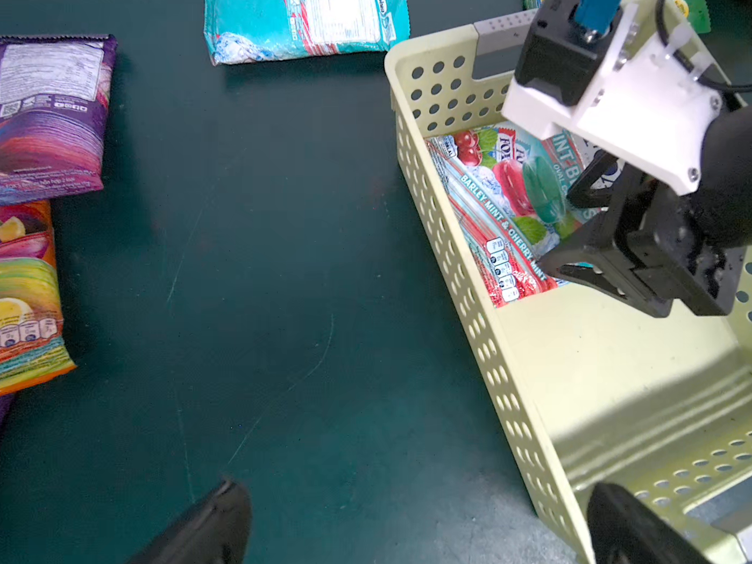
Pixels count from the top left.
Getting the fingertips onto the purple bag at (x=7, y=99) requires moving 28.7 cm left, 9.1 cm up and 22.1 cm forward.
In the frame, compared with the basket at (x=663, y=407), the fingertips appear lower.
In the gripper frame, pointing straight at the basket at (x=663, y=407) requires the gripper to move down.
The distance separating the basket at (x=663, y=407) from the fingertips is 22.9 cm.
